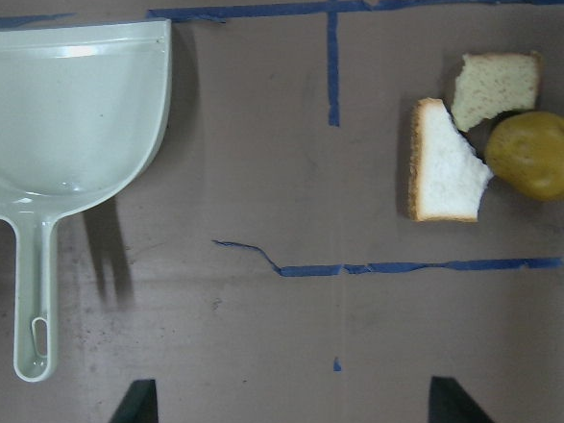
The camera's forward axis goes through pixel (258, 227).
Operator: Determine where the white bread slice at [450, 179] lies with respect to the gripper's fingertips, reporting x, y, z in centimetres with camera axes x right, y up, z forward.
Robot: (16.0, 10.1, 24.1)
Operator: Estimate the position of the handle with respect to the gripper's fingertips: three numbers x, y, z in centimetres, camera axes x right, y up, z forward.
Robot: (-19.1, -3.5, 19.9)
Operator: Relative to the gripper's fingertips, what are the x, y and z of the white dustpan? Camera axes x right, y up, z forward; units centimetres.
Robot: (-19.6, 16.7, 25.3)
